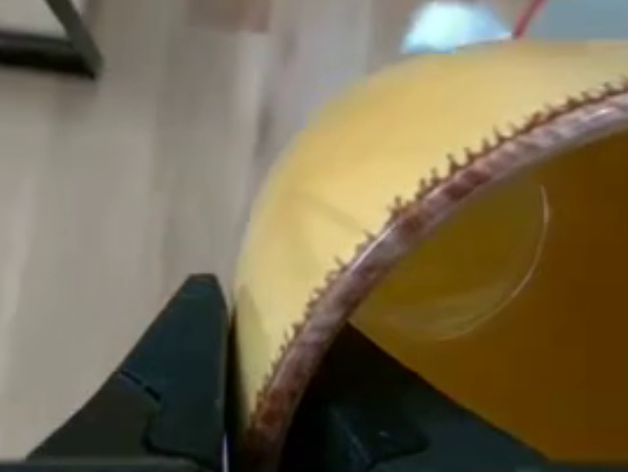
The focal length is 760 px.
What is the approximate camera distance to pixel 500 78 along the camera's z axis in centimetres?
8.2

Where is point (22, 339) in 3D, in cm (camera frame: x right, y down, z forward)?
(-12.3, 4.4, 30.7)

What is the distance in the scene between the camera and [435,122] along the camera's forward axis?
79 mm

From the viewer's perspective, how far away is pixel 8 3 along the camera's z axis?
27.9cm

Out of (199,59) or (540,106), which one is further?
(199,59)

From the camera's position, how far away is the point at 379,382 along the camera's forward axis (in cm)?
7.7

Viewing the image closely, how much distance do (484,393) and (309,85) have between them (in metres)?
0.214

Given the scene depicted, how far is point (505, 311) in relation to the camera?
0.151m

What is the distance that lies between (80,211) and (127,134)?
4.0 centimetres

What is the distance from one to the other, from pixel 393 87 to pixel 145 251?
9.01 inches

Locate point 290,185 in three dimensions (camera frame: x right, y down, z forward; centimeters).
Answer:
(-0.4, -0.7, 10.5)

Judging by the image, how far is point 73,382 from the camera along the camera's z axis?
307 mm

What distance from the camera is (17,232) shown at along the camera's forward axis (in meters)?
0.312

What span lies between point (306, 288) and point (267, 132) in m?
0.262

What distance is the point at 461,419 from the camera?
2.79 inches

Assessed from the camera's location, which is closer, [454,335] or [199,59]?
[454,335]

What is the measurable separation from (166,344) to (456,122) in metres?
0.037

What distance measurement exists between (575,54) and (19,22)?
25.0 centimetres

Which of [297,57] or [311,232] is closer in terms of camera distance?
[311,232]

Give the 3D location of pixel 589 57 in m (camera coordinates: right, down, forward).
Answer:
(0.027, -0.018, 0.079)

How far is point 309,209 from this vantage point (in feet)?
0.288

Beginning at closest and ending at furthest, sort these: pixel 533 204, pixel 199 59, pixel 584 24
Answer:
pixel 533 204 < pixel 584 24 < pixel 199 59

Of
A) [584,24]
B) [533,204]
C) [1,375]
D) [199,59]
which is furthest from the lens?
[199,59]
